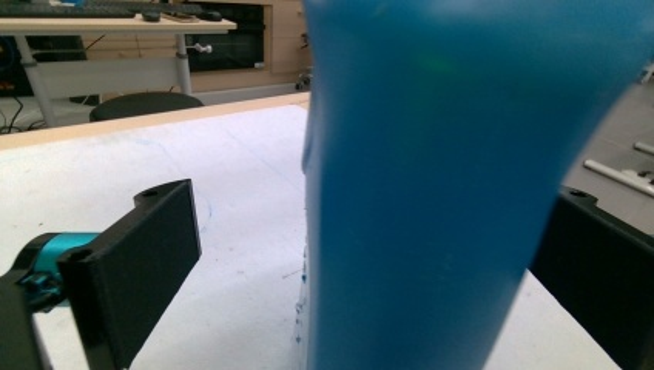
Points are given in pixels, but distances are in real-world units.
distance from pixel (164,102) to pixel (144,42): 106.3cm
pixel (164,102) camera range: 102.3cm
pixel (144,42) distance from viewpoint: 180.6cm
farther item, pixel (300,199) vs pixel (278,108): pixel (278,108)
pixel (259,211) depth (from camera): 25.7cm
